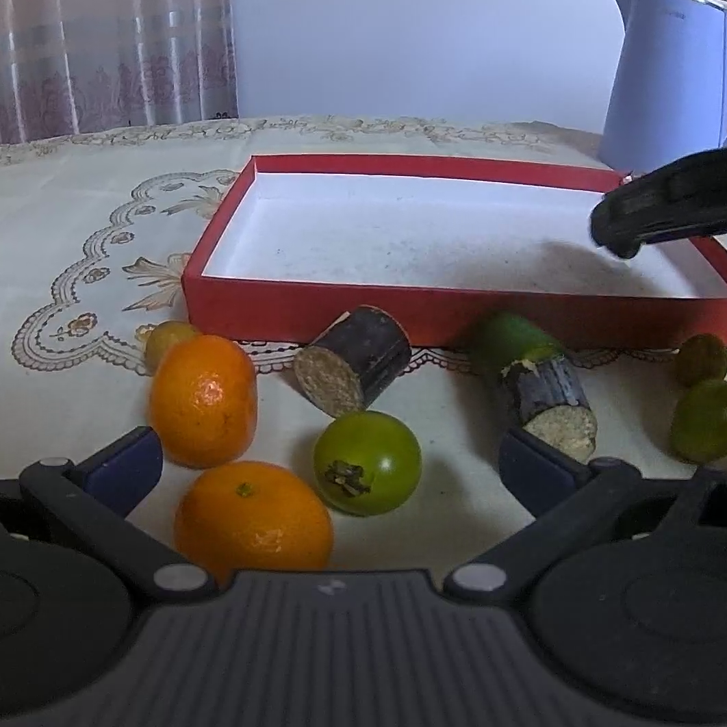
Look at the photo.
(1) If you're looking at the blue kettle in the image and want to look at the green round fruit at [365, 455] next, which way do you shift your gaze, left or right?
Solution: Left
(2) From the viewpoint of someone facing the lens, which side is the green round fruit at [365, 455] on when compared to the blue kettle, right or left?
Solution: Right
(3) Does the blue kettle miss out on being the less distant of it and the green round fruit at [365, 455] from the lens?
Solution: Yes
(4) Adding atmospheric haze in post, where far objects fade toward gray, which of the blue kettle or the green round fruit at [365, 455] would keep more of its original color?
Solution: The green round fruit
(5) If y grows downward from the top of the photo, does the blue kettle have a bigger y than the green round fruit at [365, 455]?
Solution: No
